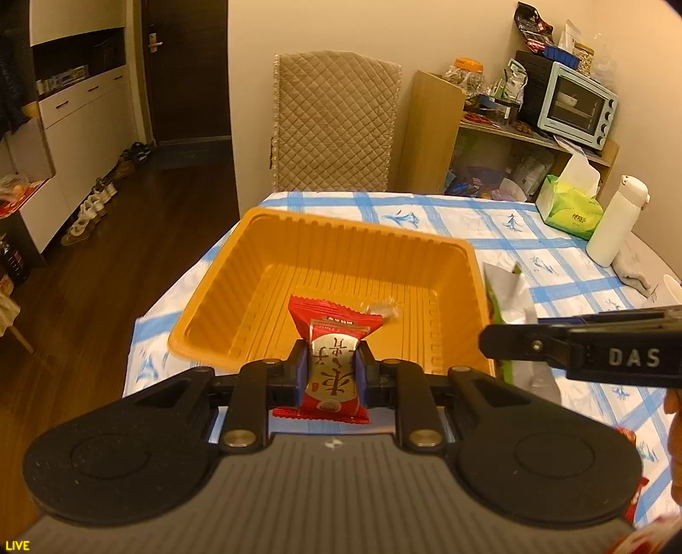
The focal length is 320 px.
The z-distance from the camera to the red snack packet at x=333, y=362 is 141 millimeters.
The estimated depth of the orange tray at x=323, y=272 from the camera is 391 millimeters.
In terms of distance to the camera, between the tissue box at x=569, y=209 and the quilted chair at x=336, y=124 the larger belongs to the quilted chair.
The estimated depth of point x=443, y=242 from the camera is 352 millimeters.
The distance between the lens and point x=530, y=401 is 67 millimeters.
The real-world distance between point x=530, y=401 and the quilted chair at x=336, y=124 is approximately 1084 millimeters.
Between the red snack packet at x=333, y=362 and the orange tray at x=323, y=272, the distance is 253 millimeters.
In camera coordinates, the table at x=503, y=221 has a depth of 527 millimeters.
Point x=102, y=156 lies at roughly 1831 millimeters from the camera.
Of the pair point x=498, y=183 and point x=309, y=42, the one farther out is point x=498, y=183.
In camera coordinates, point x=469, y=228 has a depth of 496 millimeters.
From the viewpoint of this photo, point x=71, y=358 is 987 millimeters away.
